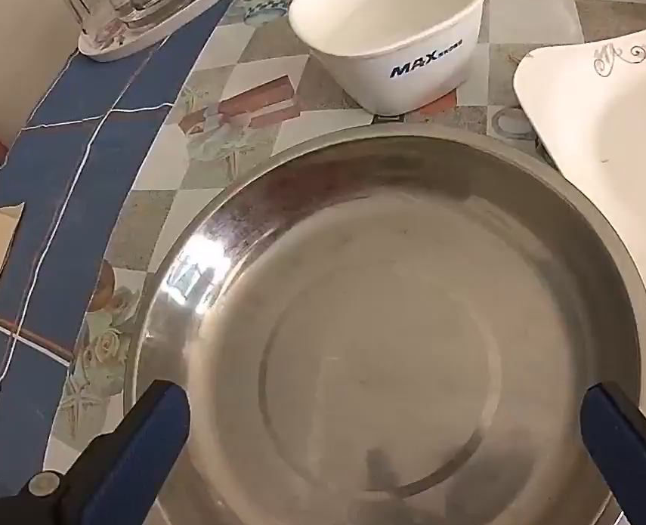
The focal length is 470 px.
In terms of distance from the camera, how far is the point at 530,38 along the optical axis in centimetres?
26.1

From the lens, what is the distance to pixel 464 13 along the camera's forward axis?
202mm

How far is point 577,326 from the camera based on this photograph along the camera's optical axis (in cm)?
17.3

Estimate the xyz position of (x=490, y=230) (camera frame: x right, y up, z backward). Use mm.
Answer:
(79, 15, -209)

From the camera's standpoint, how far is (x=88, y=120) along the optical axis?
0.403 metres

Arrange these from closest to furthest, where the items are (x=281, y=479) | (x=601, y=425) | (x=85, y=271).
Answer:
(x=601, y=425) < (x=281, y=479) < (x=85, y=271)

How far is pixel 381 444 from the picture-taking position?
0.188 metres

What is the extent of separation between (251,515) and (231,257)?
5.21 inches

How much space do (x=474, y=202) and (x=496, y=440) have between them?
112mm

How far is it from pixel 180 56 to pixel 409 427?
1.229ft

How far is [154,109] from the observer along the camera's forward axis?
0.363m

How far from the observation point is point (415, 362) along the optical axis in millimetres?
199

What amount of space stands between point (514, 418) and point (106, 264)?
270mm

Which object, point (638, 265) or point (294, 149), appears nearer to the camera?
point (638, 265)

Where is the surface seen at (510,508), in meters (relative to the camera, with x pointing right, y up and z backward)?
(0.072, -0.100, -0.156)

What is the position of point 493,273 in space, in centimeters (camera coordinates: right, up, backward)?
(7.7, -0.5, -20.2)

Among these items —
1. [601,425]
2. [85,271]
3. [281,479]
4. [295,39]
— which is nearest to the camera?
[601,425]

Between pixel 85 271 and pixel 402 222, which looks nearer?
pixel 402 222

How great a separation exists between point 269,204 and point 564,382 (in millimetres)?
169

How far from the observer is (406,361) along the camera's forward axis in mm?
201

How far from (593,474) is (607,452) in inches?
2.96

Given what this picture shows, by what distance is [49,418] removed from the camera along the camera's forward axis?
10.30 inches
